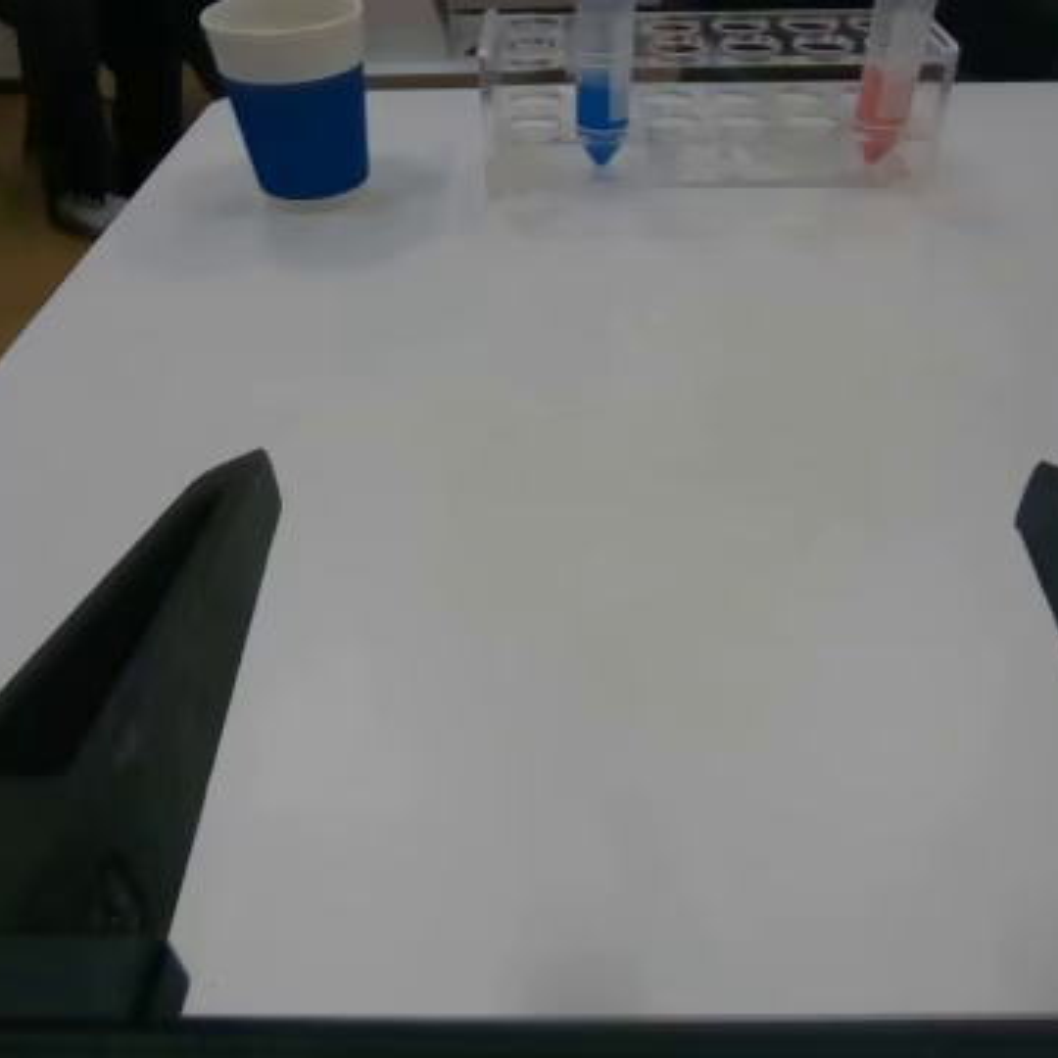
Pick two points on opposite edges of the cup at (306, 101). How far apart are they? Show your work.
True span ≈ 6.2 cm
Opposite edges: (233, 104), (363, 99)
Span in pixels = √((363 − 233)² + (104 − 99)²) = 130 px
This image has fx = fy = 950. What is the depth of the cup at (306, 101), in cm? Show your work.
Distance = focal length × true span / span in pixels = 950 × 6.2 / 130 = 45.3 cm
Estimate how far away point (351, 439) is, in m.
0.358
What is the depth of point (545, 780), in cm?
25.1
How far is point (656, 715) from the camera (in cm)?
26.5
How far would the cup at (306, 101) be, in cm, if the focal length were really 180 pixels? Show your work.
Distance = focal length × true span / span in pixels = 180 × 6.2 / 130 = 8.6 cm
